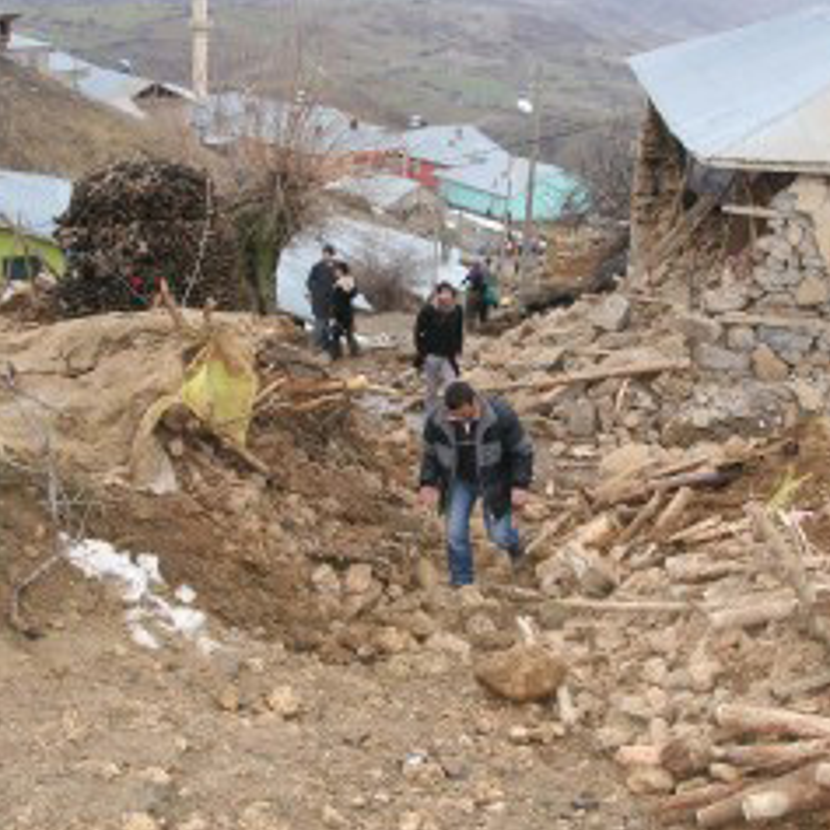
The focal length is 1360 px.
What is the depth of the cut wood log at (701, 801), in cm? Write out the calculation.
Opposite edges: (664, 821), (738, 786)
Actual size: about 30.8 cm
Size in the image = sqrt((738 - 664)^2 + (821 - 786)^2) = 82 px
Depth = focal length * actual size / size in the image = 1360 * 30.8 / 82 = 510.8 cm
